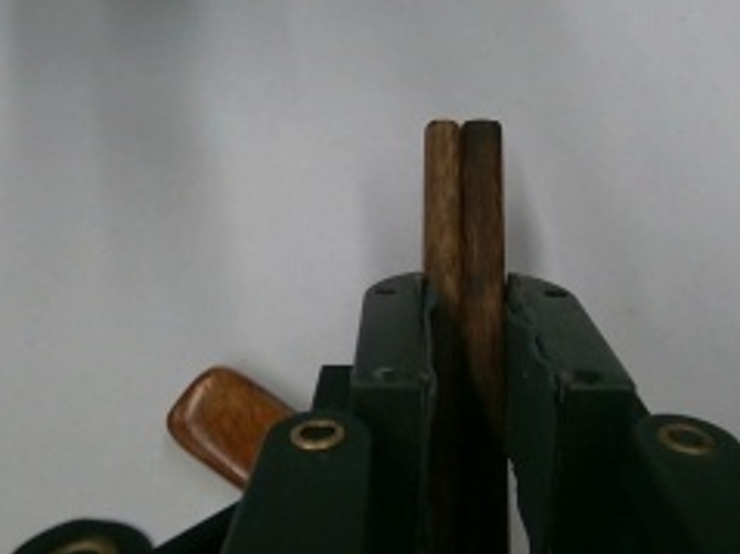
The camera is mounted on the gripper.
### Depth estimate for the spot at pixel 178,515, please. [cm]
11.1 cm.

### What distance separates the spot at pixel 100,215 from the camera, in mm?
135 mm.

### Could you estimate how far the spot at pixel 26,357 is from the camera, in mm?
123 mm.

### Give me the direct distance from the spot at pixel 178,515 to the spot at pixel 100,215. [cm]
6.1 cm.

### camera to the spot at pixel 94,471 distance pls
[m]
0.115 m.

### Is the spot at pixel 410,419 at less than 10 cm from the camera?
Yep.

